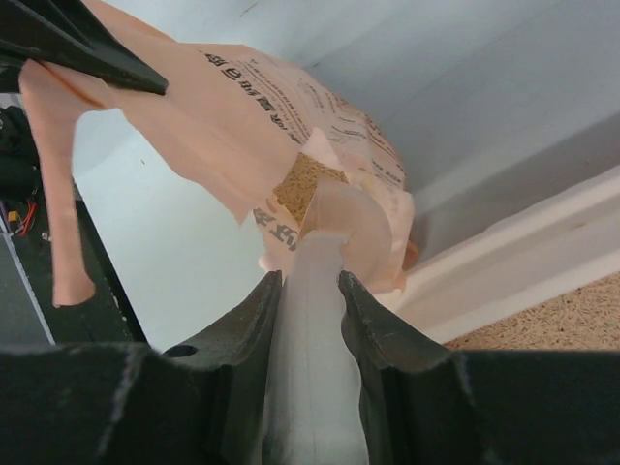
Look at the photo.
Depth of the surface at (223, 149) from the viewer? ~0.181 m
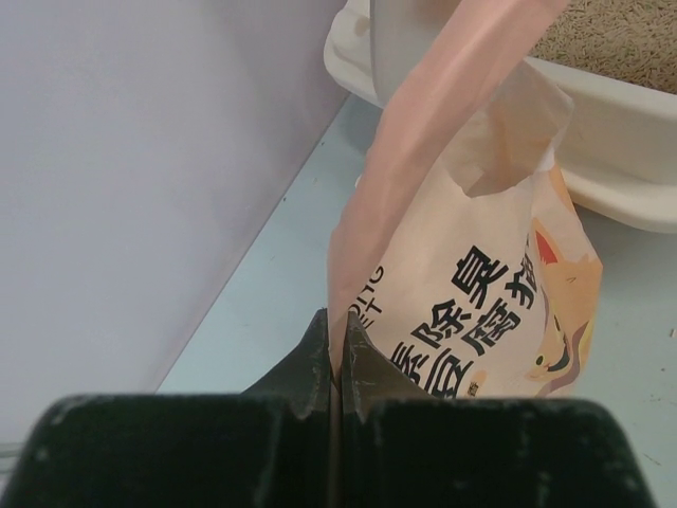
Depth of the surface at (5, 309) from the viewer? ~0.459 m
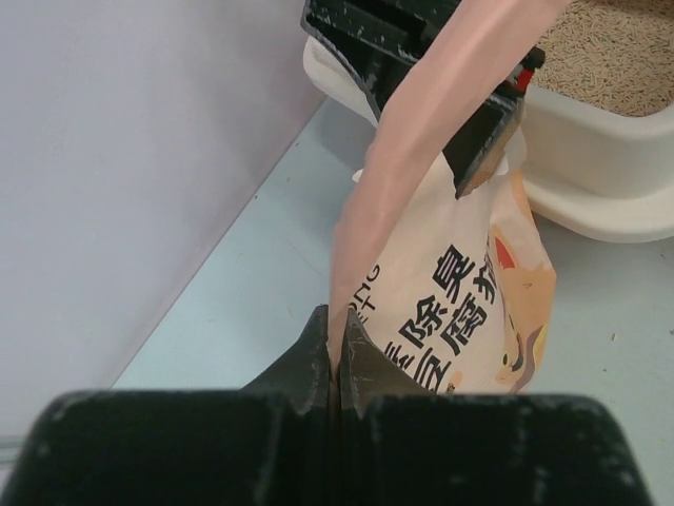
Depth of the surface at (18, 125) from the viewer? ~0.372 m
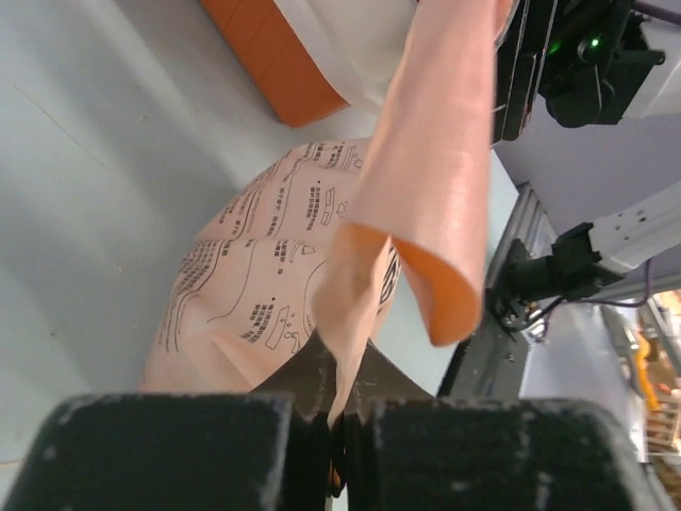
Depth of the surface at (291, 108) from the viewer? ~0.383 m
